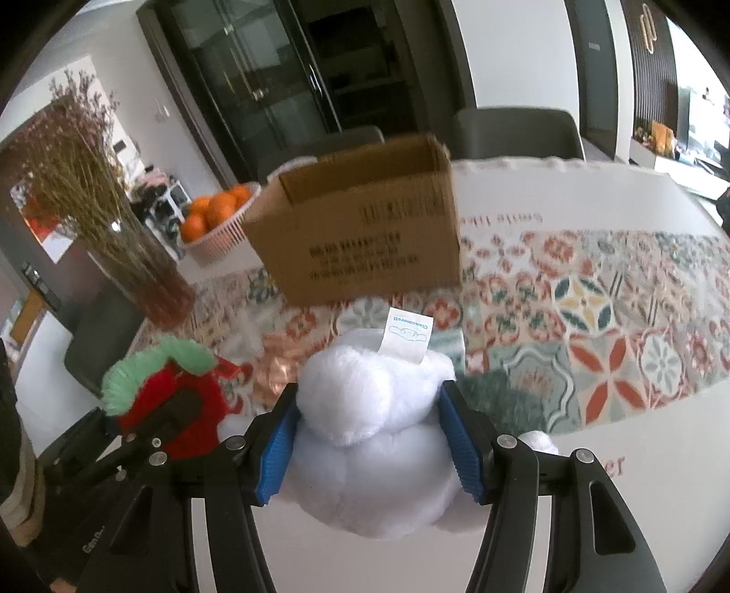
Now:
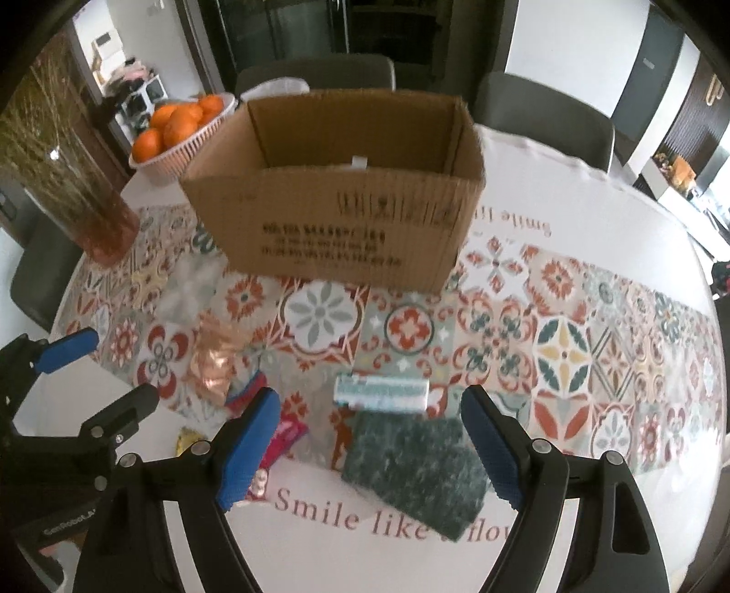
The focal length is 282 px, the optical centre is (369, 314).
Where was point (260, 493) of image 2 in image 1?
hidden
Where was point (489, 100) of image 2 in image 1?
[465, 135]
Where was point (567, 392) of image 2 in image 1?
[597, 330]
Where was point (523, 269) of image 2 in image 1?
[525, 250]
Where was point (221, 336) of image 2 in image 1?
[284, 348]
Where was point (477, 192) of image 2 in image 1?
[448, 178]
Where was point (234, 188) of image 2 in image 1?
[285, 221]
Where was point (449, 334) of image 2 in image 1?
[476, 310]
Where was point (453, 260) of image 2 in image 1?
[455, 242]
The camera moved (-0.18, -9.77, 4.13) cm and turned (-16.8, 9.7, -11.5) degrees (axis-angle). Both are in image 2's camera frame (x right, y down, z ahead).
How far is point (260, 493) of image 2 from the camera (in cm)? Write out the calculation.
In image 1: hidden, so can't triangulate
Depth by eye ~ 20.6 cm
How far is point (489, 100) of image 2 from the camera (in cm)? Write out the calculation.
In image 1: (465, 135)
Lens distortion: too large to triangulate
Depth by eye ~ 41.4 cm
